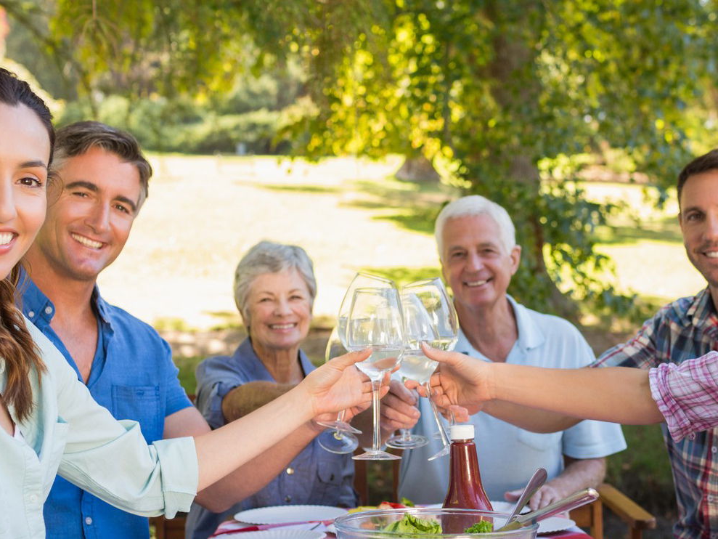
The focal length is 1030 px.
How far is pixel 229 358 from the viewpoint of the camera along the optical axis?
418 cm

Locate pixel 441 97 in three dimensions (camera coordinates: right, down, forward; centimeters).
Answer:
(51, -106, 638)

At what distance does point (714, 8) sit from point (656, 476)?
3.08 meters

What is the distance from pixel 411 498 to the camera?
3.97m

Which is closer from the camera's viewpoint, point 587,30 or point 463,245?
point 463,245

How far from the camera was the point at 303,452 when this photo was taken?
3.92 m

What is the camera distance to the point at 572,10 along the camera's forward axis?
22.8 ft

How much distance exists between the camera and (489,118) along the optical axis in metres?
6.67

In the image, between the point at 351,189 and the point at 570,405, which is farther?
the point at 351,189

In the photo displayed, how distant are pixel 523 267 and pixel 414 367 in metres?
3.87

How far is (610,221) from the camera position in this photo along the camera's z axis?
276 inches

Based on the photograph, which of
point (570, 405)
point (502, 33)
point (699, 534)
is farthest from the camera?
point (502, 33)

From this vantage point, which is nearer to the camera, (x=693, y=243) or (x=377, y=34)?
(x=693, y=243)

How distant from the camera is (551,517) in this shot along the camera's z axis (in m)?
2.89

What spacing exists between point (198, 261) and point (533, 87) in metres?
9.45

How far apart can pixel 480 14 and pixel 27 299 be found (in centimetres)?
423

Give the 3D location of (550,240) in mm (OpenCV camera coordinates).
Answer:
(1242, -191, 6614)

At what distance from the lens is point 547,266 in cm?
719

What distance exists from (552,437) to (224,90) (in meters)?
5.09

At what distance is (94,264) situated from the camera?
3147mm

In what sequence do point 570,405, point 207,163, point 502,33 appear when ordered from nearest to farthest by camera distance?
point 570,405 → point 502,33 → point 207,163

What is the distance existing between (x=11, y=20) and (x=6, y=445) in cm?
2647

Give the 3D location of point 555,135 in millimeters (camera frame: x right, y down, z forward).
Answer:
(1219, -835, 6346)
